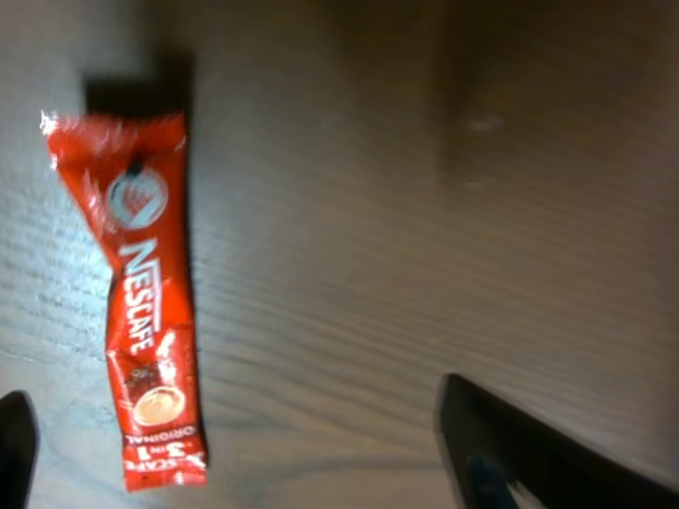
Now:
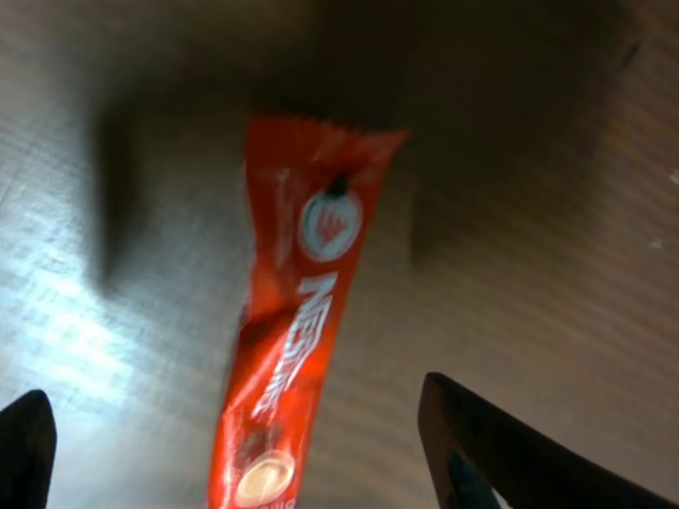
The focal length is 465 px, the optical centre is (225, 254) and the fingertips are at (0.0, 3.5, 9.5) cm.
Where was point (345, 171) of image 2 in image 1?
[139, 155]
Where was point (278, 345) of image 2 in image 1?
[123, 296]
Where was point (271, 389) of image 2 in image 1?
[136, 330]
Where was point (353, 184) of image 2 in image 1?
[149, 163]
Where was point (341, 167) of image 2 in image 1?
[135, 147]
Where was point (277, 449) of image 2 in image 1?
[166, 379]
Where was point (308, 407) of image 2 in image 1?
[186, 343]
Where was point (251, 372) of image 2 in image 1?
[117, 318]
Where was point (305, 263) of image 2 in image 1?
[122, 232]
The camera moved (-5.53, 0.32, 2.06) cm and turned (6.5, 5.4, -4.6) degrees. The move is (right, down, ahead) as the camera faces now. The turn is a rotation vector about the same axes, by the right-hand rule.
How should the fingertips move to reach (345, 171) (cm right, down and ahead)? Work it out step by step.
Same point in image 1: (139, 155)
Lens distortion: small
With the camera's turn undone = (139, 155) rotated by (-6.5, -5.4, 4.6) degrees = (101, 199)
Shift in x = 101 - 345 = -244 px
Pixels from centre = 101 - 225 = -124 px
Depth = (focal length * move right - pixels from centre * move ahead) / shift = (465 * (-5.53) - (-124) * 2.06) / (-244) = (-2571.45 - (-255.44)) / (-244) = -2316.01 / (-244) = 9.5 cm
Right of the camera = (x - centre x) * depth / focal length = (345 - 225) * 9.5 / 465 = 2.5 cm
Down from the camera = (y - centre y) * depth / focal length = (171 - 254) * 9.5 / 465 = -1.7 cm
From the fingertips = (right, down, depth) - fingertips = (2.5, -1.7, 9.5) - (0.0, 3.5, 9.5) = (2.5, -5.2, 0.0) cm
Between the fingers? no
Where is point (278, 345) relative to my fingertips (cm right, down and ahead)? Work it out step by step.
Same point in image 1: (123, 296)
Lens distortion: small
With the camera's turn undone = (123, 296) rotated by (-6.5, -5.4, 4.6) degrees = (69, 341)
Shift in x = 69 - 278 = -209 px
Pixels from centre = 69 - 225 = -156 px
Depth = (focal length * move right - pixels from centre * move ahead) / shift = (465 * (-5.53) - (-156) * 2.06) / (-209) = (-2571.45 - (-321.36)) / (-209) = -2250.09 / (-209) = 10.8 cm
Right of the camera = (x - centre x) * depth / focal length = (278 - 225) * 10.8 / 465 = 1.2 cm
Down from the camera = (y - centre y) * depth / focal length = (345 - 254) * 10.8 / 465 = 2.1 cm
From the fingertips = (right, down, depth) - fingertips = (1.2, 2.1, 10.8) - (0.0, 3.5, 9.5) = (1.2, -1.4, 1.3) cm
Between the fingers? no
